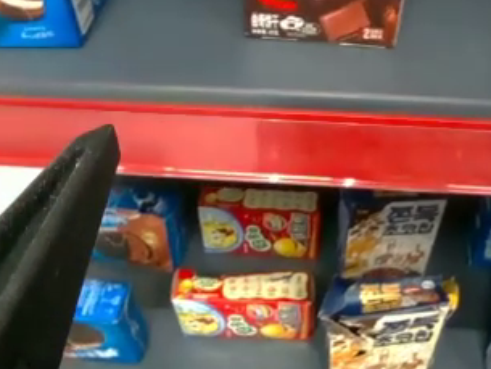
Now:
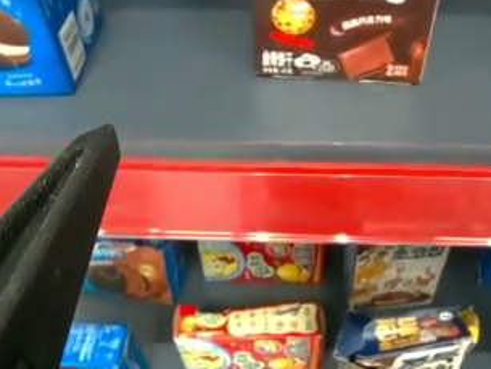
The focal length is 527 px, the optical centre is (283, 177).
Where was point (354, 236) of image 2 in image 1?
[326, 179]
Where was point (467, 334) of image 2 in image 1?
[446, 300]
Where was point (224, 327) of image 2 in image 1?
[219, 291]
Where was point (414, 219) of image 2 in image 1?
[380, 165]
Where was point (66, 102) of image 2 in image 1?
[75, 54]
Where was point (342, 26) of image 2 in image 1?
out of view
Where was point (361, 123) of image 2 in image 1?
[336, 77]
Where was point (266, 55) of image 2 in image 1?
[254, 17]
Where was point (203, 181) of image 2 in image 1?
[192, 123]
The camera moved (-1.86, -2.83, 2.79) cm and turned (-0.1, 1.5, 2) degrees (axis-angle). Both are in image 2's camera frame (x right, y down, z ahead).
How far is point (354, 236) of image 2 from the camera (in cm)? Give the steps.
In image 1: (326, 179)
Lens distortion: small
Without the rotation = (326, 179) rotated by (0.1, -1.5, -2) degrees = (312, 177)
Parallax in y = 177 − 236 = -59 px
Pixels from centre = 177 − 177 = 0 px
Depth = (focal length × move down − pixels from centre × move ahead) ÷ parallax = (527 × (-2.83) − 0 × 2.79) ÷ (-59) = (-1491.41 − 0) ÷ (-59) = -1491.41 ÷ (-59) = 25.3 cm
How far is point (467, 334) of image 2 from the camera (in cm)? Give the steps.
In image 1: (446, 300)
Lens distortion: small
Without the rotation = (446, 300) rotated by (0.1, -1.5, -2) degrees = (435, 293)
Parallax in y = 293 − 334 = -41 px
Pixels from centre = 293 − 177 = 116 px
Depth = (focal length × move down − pixels from centre × move ahead) ÷ parallax = (527 × (-2.83) − 116 × 2.79) ÷ (-41) = (-1491.41 − 323.64) ÷ (-41) = -1815.05 ÷ (-41) = 44.3 cm
